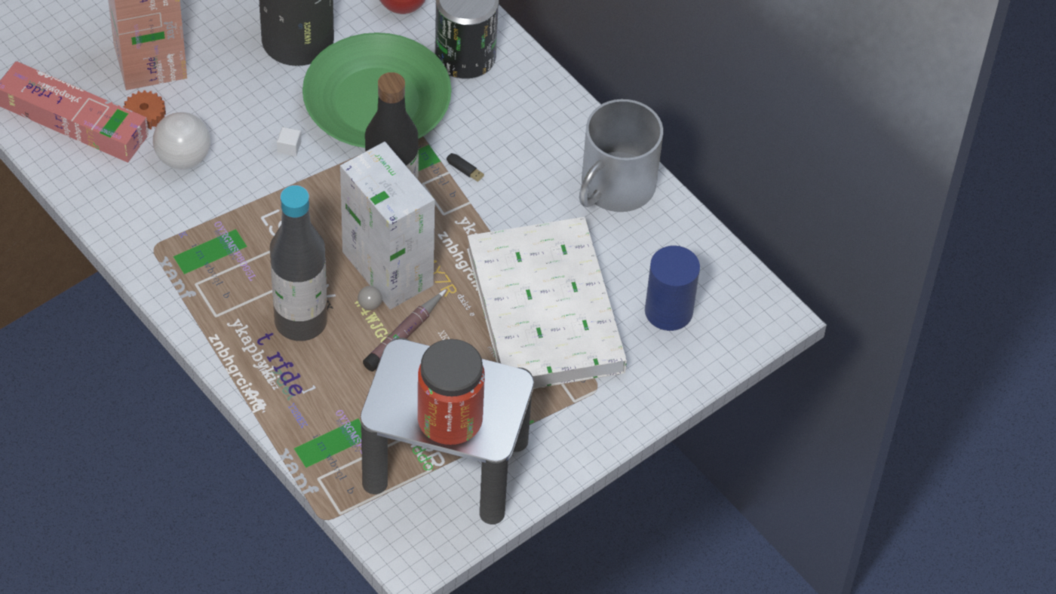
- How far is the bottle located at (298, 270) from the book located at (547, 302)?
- Estimated: 1.0 ft.
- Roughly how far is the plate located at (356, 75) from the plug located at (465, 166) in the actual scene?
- 0.6 ft
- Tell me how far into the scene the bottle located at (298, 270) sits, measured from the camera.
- Its depth is about 10.1 ft.
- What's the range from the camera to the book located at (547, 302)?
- Looks like 10.5 ft.
